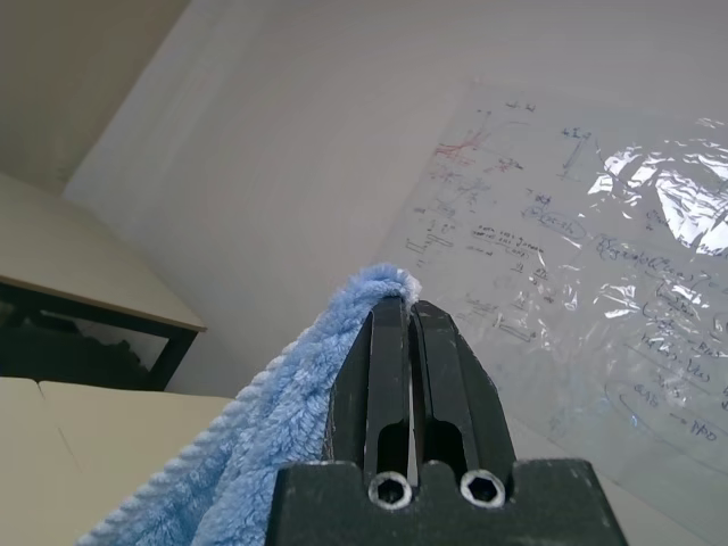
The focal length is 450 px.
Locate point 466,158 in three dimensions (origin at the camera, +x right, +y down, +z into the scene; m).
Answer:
(0.333, -0.351, 1.358)

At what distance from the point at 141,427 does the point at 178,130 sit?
159.2 centimetres

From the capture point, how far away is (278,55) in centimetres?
188.1

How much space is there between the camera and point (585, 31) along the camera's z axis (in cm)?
132.5

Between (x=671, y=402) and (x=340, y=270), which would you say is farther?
(x=340, y=270)

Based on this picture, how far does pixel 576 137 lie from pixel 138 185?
5.417 feet

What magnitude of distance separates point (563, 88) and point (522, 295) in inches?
25.22

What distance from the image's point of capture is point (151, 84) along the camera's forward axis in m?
1.815

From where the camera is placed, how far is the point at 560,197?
1.194 m

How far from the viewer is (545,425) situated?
1.019 m

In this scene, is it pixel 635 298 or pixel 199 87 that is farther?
pixel 199 87

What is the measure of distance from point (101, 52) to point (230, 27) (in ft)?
1.730

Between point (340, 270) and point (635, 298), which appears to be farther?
point (340, 270)

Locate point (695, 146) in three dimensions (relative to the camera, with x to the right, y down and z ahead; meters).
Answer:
(0.829, -0.314, 1.084)

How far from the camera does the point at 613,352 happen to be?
1.009 meters

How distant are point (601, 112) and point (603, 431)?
843 mm

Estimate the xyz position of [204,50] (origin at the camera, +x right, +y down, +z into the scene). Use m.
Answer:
(-0.648, -0.947, 1.877)

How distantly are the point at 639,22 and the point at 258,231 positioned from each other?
1.335 metres

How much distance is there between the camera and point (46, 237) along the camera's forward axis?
113.8cm

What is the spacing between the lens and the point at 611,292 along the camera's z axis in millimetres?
1055

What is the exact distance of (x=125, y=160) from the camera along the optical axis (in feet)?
6.027
